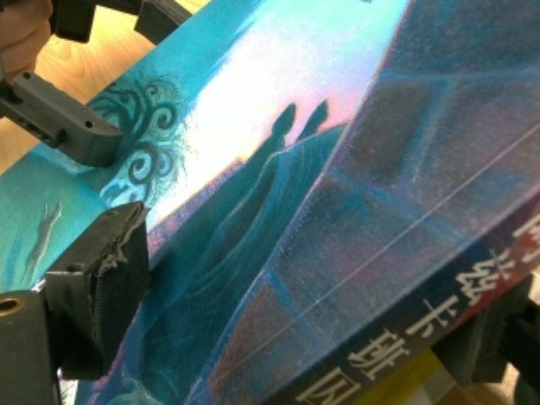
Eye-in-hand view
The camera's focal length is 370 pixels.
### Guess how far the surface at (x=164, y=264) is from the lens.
9.1 cm

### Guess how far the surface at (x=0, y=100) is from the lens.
11.9 cm

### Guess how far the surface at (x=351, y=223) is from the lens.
7.5 cm

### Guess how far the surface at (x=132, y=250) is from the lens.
8.1 cm

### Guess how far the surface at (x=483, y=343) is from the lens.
7.4 cm

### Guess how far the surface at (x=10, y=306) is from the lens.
6.3 cm

